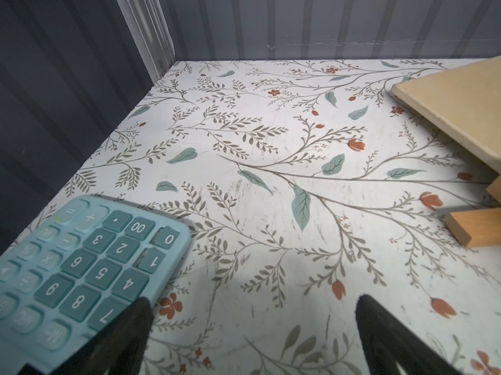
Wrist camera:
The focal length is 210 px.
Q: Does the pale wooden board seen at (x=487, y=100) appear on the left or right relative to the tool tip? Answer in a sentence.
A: Relative to the end effector, the pale wooden board seen at (x=487, y=100) falls on the right.
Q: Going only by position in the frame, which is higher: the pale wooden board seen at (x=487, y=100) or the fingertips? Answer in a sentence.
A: In the frame, the pale wooden board seen at (x=487, y=100) appears higher than the fingertips.
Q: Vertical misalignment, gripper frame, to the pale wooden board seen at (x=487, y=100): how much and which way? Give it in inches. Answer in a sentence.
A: In the eye-in-hand camera, the up/down gap between the gripper's aim and the pale wooden board seen at (x=487, y=100) is 2.7 inches up.
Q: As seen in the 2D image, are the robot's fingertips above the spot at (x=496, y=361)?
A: Yes.
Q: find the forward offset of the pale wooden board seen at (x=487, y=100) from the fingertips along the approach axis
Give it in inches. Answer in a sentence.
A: Counting only the direction the gripper points, the pale wooden board seen at (x=487, y=100) is ahead of the jaw tips by 5.3 inches.
